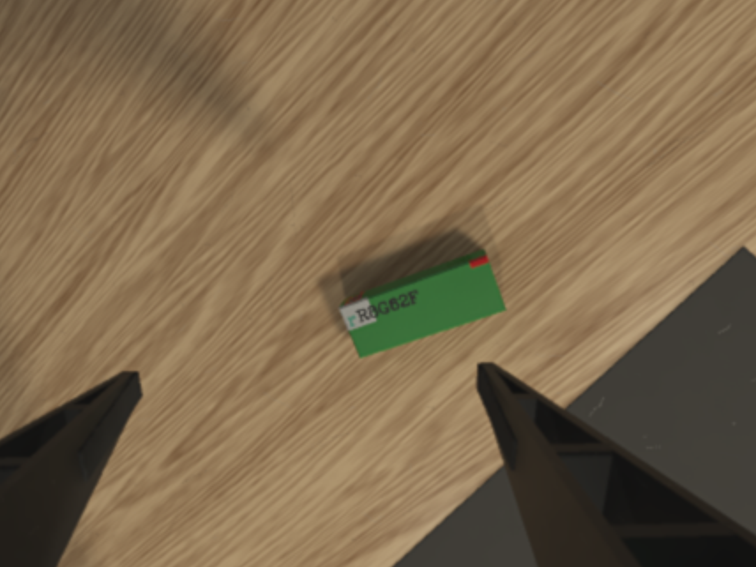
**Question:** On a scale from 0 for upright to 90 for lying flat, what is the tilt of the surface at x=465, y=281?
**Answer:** 90 deg

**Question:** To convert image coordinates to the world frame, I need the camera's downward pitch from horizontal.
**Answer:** 75 deg

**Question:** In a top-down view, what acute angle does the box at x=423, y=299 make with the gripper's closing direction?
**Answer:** 21 deg

